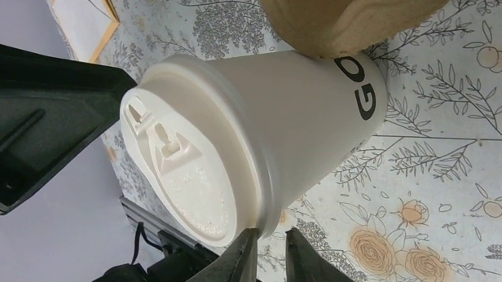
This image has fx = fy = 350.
the white lid at column 184, row 143 to the cup at column 242, row 125 dist: 3.0cm
the cup at column 242, row 125 depth value: 13.0cm
depth at the white lid at column 184, row 143: 14.5cm
